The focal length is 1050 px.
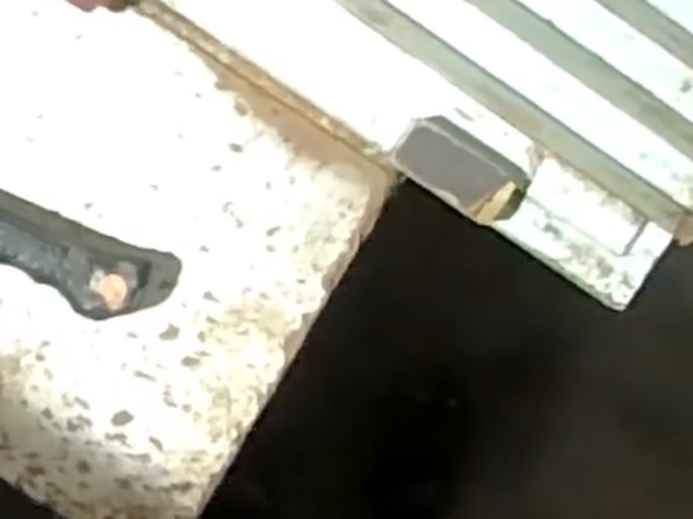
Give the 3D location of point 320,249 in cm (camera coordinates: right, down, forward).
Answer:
(-1.3, -0.5, 45.8)

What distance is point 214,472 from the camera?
46.0 centimetres

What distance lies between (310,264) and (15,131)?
0.139 m

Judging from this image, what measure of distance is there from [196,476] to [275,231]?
0.113 m

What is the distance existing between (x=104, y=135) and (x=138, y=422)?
0.126 m

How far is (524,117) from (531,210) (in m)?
0.040

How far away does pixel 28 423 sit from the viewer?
446mm

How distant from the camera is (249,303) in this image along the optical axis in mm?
456

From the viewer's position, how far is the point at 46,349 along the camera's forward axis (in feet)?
1.458

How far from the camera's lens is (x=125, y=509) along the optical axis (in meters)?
0.456

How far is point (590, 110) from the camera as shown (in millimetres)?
445

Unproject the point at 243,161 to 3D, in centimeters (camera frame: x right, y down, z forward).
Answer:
(-4.5, -4.2, 44.7)

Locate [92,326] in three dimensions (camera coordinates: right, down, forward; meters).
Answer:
(-0.111, 0.029, 0.445)

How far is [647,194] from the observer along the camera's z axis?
454 millimetres

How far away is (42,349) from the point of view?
1.457 feet

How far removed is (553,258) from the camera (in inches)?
18.12
